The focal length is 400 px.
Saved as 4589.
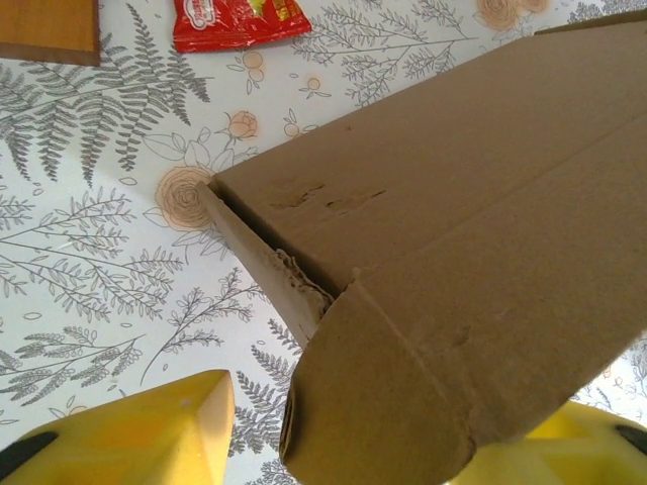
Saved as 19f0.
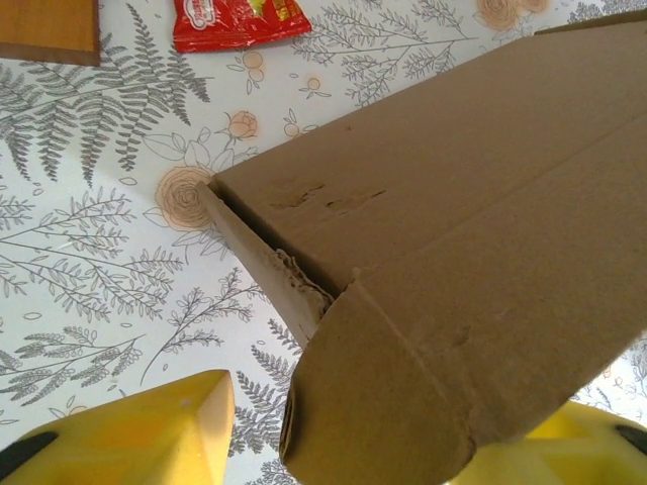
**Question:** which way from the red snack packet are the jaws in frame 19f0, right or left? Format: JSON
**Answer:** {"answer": "right"}

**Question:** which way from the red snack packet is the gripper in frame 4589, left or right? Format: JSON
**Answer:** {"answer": "right"}

